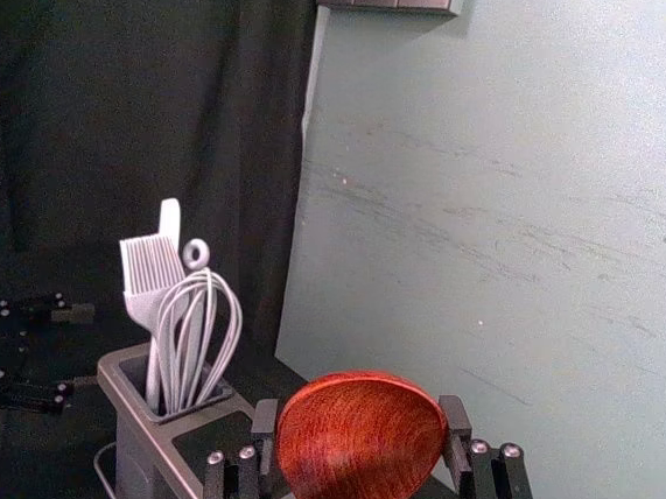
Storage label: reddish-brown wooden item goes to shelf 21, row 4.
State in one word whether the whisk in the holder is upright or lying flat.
Upright

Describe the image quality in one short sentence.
The image is grainy, with visible noise in the dark areas and on the pale wall.

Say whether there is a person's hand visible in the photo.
No, none is visible.

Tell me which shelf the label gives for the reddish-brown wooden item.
The label gives shelf 21.

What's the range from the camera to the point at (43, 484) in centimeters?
37.5 centimetres.

